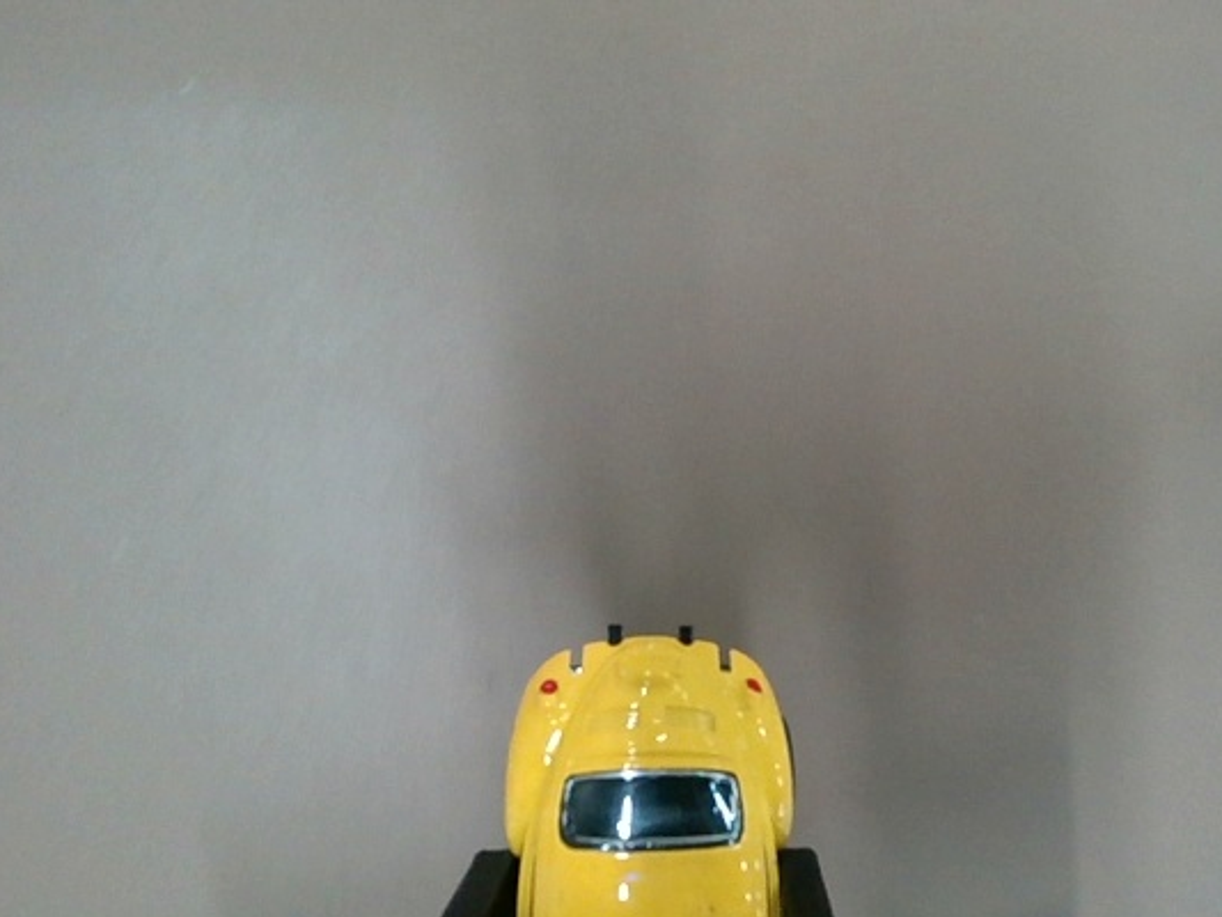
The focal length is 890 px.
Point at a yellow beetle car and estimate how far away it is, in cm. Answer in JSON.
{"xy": [649, 789], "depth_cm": 13.2}
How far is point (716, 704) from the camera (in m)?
0.143
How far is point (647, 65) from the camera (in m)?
0.294
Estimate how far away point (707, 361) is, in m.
0.310
